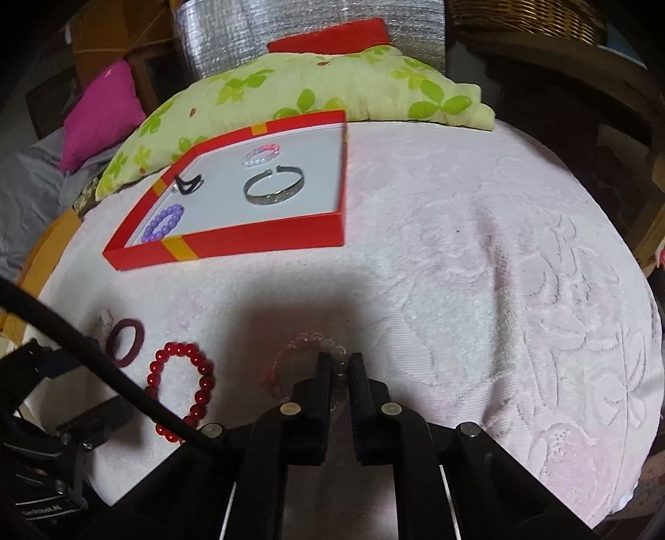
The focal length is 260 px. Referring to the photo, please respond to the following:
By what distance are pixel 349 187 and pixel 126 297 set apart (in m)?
0.247

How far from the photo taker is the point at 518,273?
0.511ft

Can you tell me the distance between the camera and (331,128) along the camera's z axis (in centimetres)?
32.2

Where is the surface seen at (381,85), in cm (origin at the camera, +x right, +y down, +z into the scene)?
(7.1, -32.9, 30.1)

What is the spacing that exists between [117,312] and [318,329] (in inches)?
8.04

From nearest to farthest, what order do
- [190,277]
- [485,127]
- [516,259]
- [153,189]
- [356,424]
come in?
[356,424]
[516,259]
[190,277]
[153,189]
[485,127]

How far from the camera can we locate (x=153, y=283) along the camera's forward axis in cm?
19.1

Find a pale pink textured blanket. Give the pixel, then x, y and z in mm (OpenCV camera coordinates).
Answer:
(478, 258), at (106, -26, 169)

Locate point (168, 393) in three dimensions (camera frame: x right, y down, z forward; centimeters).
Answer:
(-11.0, 6.6, 13.1)

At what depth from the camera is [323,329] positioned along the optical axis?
147mm

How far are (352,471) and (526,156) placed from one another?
454 millimetres

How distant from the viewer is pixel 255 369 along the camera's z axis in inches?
5.41

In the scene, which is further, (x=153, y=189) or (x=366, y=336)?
(x=153, y=189)

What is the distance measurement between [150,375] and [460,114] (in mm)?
513

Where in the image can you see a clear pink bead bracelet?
[310,353]

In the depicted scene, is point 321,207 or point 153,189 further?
point 153,189

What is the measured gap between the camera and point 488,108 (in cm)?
31.5

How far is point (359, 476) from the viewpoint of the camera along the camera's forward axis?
101 mm

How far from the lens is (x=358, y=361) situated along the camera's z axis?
114 mm
